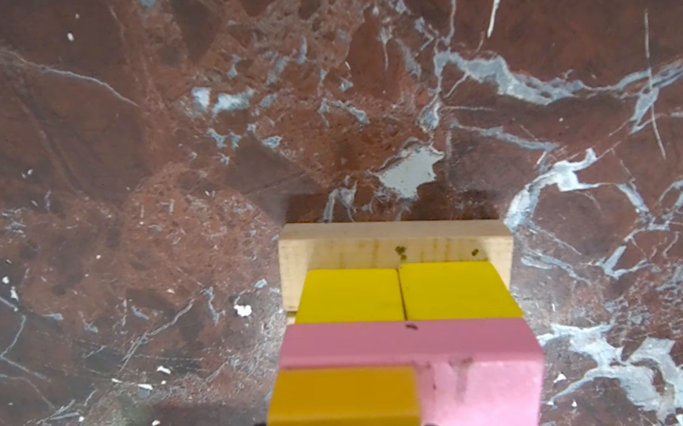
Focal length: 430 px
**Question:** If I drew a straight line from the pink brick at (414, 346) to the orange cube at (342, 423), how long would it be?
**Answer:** 0.025m

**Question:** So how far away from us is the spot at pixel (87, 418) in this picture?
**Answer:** 0.185m

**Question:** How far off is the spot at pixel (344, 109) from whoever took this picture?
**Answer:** 0.140m

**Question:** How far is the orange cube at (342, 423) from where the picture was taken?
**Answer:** 0.085m

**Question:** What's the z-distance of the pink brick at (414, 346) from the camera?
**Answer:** 0.102m

